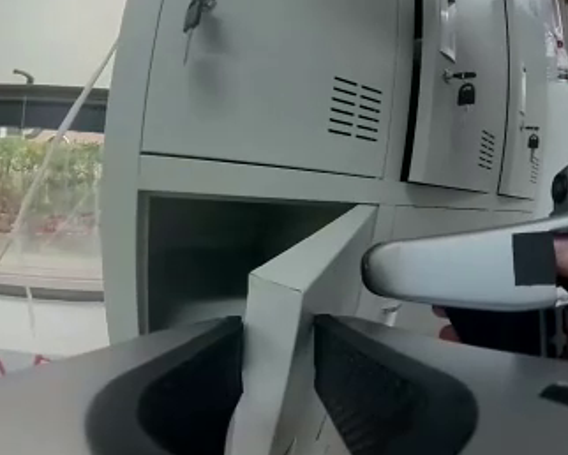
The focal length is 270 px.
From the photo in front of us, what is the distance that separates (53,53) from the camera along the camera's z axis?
574 mm

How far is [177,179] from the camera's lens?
21.4 centimetres

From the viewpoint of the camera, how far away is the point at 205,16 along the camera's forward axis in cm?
18.0

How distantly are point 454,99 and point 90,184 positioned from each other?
41.80 inches

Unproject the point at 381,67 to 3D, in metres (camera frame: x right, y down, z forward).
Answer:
(0.115, -0.180, 0.263)

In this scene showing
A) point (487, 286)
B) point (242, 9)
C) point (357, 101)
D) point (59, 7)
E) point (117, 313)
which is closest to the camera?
point (487, 286)

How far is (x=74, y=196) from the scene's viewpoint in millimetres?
807

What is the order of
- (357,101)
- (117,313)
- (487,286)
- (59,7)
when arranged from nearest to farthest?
1. (487,286)
2. (117,313)
3. (357,101)
4. (59,7)

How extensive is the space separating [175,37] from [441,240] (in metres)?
0.236

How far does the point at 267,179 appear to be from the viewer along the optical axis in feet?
0.807

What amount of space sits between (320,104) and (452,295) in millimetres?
213

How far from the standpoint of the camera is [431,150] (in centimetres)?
30.1

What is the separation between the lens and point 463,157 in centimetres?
34.5

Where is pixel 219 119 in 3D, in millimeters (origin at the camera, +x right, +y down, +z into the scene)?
(-56, -93, 213)

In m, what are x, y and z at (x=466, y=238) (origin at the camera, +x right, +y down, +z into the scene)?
(0.070, 0.006, 0.093)

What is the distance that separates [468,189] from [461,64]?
0.191m

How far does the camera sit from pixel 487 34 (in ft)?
1.075

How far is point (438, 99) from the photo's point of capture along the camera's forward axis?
285 mm

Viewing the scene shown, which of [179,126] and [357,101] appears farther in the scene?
[357,101]

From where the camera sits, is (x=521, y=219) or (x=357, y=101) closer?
(x=357, y=101)

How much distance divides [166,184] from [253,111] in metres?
0.100

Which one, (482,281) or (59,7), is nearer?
(482,281)

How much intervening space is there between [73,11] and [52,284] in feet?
3.238
